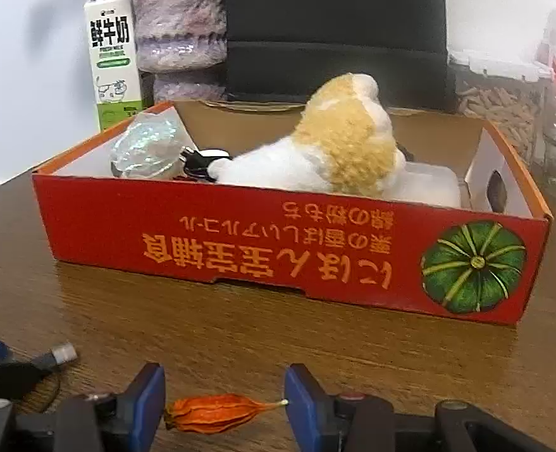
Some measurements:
1. For my depth test, please say which of the spot at x=25, y=143 and the spot at x=208, y=222 is the farther object.
The spot at x=25, y=143.
2. what is distance between the spot at x=25, y=143 and the spot at x=208, y=222
Roughly is fine.
0.80 m.
3. Estimate depth: the spot at x=342, y=329. Roughly is fine.
0.26 m.
4. Quick sanity check: the spot at x=173, y=67 more than 1 m out from the camera? True or false?
False.
